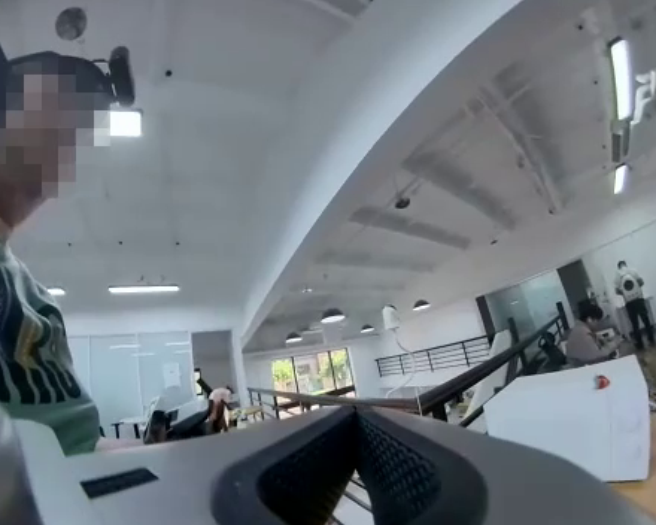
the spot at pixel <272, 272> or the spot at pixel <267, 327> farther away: the spot at pixel <267, 327>
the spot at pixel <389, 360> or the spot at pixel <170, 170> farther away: the spot at pixel <389, 360>
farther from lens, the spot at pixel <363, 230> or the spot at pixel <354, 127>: the spot at pixel <363, 230>
